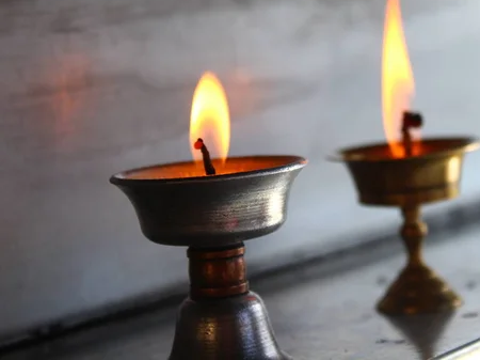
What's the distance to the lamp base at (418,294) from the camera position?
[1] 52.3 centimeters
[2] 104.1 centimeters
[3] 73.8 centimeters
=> 1
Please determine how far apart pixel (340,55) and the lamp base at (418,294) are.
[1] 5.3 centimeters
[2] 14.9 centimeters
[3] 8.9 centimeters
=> 2
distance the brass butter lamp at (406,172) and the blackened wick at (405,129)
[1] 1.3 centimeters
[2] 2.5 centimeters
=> 2
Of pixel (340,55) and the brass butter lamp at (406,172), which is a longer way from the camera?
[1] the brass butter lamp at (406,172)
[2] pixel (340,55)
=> 2
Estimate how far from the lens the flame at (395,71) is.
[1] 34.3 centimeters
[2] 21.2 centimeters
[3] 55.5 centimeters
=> 3
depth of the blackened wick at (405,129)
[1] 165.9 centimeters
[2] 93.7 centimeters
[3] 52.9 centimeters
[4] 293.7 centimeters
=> 3
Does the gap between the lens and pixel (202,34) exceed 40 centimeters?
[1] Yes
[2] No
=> 1
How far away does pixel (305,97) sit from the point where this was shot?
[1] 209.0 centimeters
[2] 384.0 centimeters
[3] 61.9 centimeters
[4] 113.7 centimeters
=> 3
